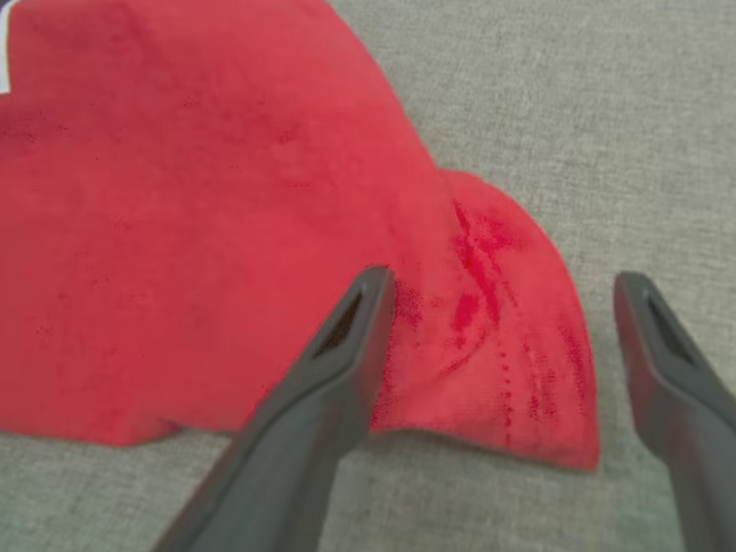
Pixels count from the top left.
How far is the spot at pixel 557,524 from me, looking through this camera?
about 10 cm
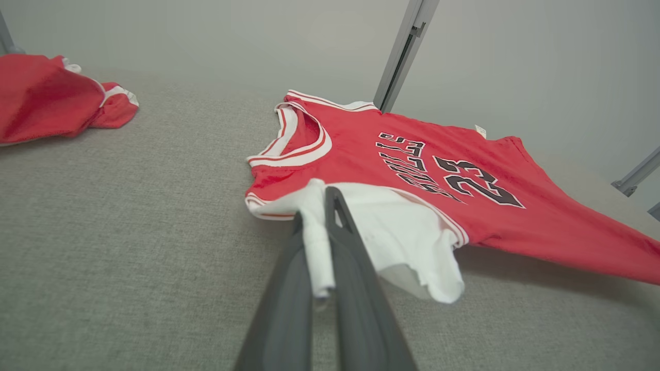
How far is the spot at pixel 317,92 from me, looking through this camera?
about 71 cm
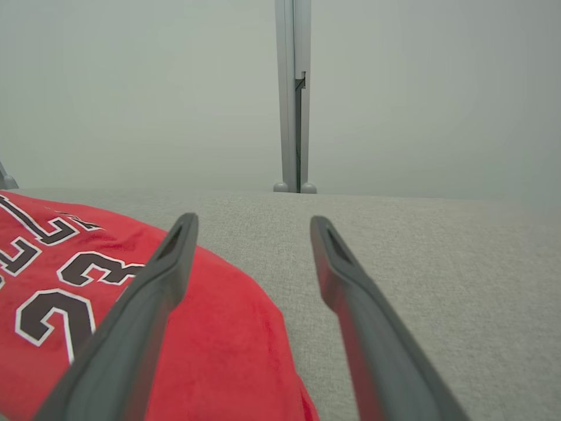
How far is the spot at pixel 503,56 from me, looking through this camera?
about 52 cm
